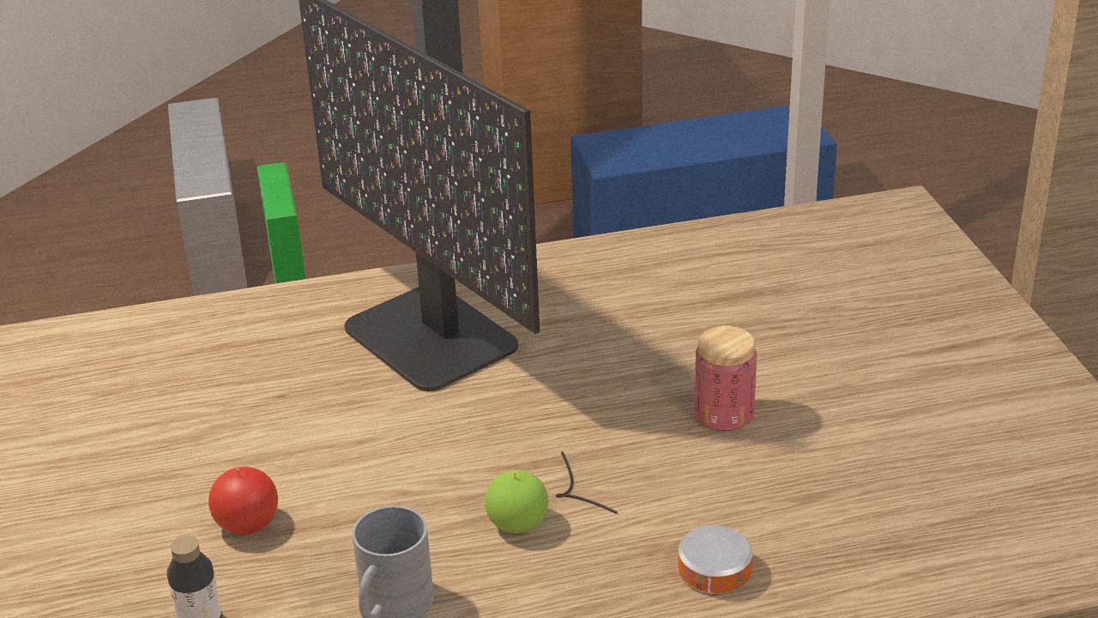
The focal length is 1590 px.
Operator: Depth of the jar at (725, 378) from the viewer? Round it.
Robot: 2.0 m.
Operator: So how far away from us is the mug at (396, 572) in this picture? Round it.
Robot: 1.7 m.
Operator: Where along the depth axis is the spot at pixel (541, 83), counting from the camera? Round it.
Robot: 3.9 m.
